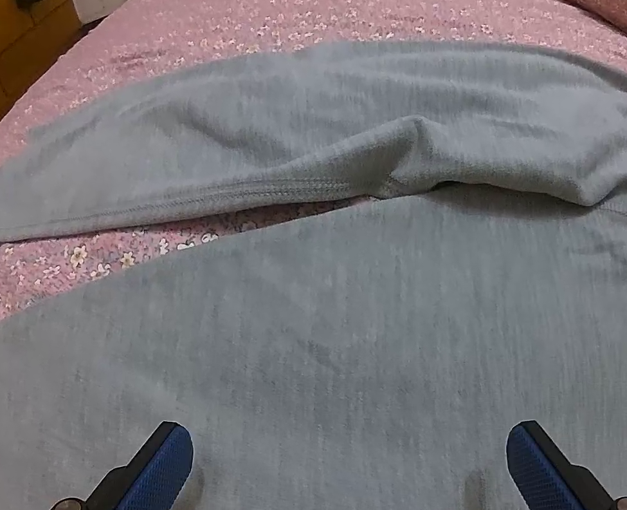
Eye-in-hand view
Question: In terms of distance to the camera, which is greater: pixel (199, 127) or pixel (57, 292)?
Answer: pixel (199, 127)

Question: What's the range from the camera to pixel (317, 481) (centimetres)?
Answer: ~11.5 cm

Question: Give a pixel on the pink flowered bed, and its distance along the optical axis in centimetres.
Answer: (285, 10), 36.9 cm

